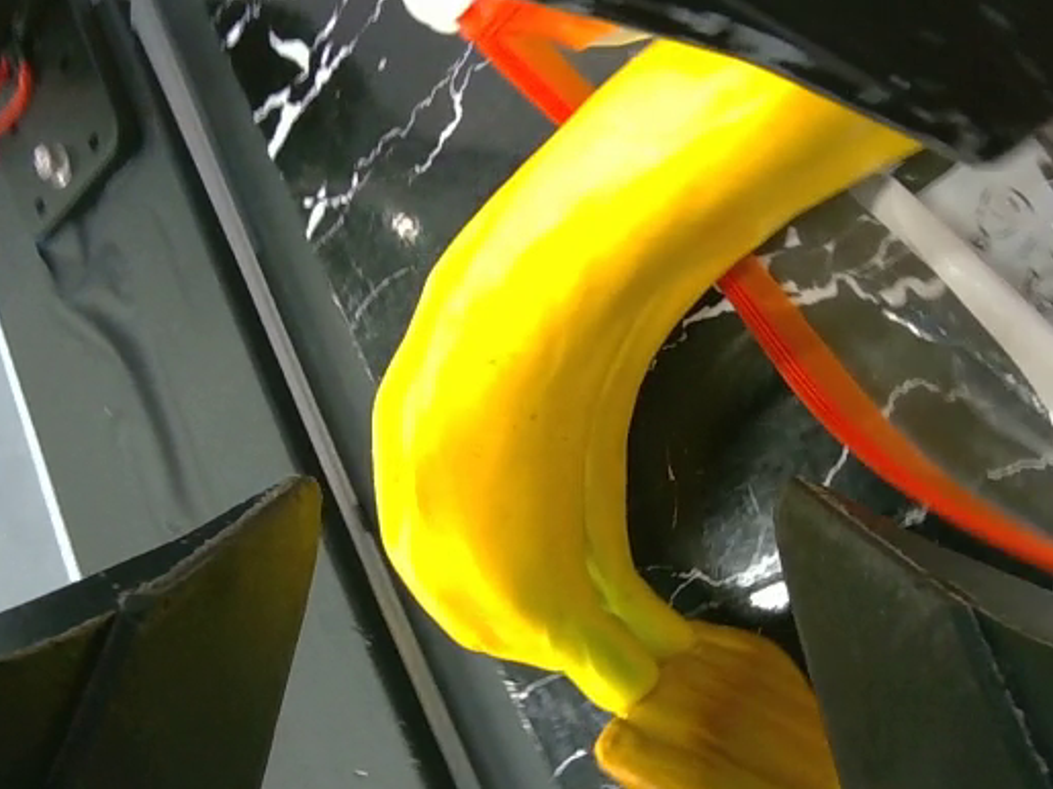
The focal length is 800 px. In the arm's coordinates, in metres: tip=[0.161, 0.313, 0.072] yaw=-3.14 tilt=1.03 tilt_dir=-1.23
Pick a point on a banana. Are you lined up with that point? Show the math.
Banana: at (546, 407)
Going straight down, the gripper lands at: (557, 495)
Error right in the image ~ 0.001 m
Error up in the image ~ 0.016 m
Image right, in the arm's axes = (cos(yaw), sin(yaw)) = (cos(-3.14), sin(-3.14)) = (-1.000, -0.002)
Image up, in the arm's axes = (-sin(yaw), cos(yaw)) = (0.002, -1.000)
Move = error right * image right + error up * image up = 0.001 * (-1.000, -0.002) + 0.016 * (0.002, -1.000) = (-0.001, -0.016) m
Goal = tip + move = (0.161, 0.313) + (-0.001, -0.016) = (0.160, 0.297) m
Length of the move = sqrt((-0.001)**2 + (-0.016)**2) = 0.016 m
Lined up (within 0.02 m)? 0.016 < 0.02, so yes
